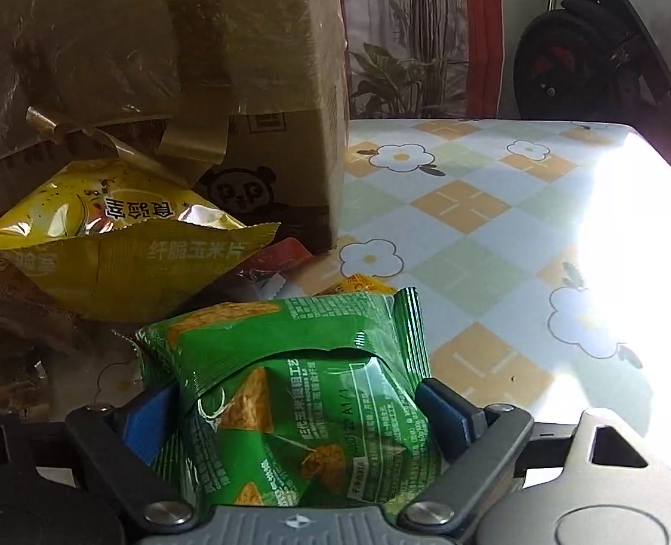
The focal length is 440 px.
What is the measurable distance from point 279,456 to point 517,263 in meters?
0.206

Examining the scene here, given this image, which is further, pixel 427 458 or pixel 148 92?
pixel 148 92

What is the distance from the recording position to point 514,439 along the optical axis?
0.079m

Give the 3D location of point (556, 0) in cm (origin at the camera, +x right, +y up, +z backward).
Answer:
(72.1, 85.3, -109.3)

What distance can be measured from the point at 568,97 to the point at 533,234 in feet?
3.183

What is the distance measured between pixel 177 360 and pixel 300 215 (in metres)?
0.156

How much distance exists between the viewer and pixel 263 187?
0.249 meters

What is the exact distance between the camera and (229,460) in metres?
0.098

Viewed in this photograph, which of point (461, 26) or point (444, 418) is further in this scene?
point (461, 26)

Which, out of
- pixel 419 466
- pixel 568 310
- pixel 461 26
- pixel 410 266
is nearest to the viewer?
pixel 419 466

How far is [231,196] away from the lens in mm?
255

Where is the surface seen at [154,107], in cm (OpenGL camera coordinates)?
(-9.7, 9.0, -21.5)

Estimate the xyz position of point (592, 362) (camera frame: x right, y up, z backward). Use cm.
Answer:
(13.0, -4.4, -19.4)

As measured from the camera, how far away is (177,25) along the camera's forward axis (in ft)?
0.612

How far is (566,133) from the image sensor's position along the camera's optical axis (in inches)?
16.09

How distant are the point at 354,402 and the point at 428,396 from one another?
23 millimetres

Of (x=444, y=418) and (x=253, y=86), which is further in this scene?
(x=253, y=86)

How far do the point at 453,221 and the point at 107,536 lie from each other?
28.3 centimetres

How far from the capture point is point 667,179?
33.3cm

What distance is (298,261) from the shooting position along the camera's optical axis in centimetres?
27.0

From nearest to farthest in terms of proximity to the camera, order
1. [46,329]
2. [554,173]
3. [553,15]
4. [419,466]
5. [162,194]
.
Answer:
[419,466] < [162,194] < [46,329] < [554,173] < [553,15]

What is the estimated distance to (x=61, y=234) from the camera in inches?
5.50

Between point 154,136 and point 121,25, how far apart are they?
0.222 ft
